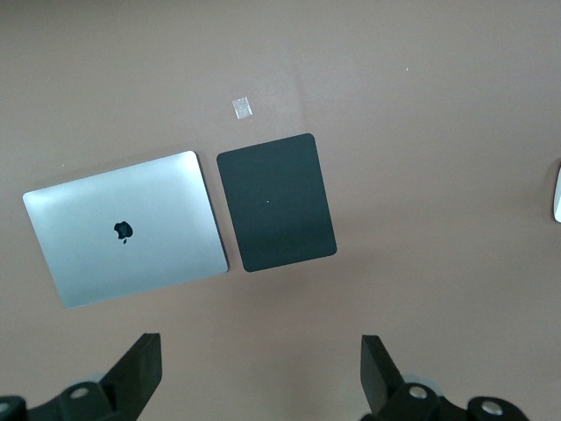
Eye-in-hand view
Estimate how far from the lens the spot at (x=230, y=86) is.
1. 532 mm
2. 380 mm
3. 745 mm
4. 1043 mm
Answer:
1
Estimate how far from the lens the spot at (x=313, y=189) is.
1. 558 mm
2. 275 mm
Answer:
1
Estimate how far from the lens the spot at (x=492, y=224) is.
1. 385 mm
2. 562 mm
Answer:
2
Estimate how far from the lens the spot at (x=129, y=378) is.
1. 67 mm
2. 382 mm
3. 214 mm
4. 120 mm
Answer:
4
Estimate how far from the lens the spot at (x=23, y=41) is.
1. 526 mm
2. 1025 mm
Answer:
1
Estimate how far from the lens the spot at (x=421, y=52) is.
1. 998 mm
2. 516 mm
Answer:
2
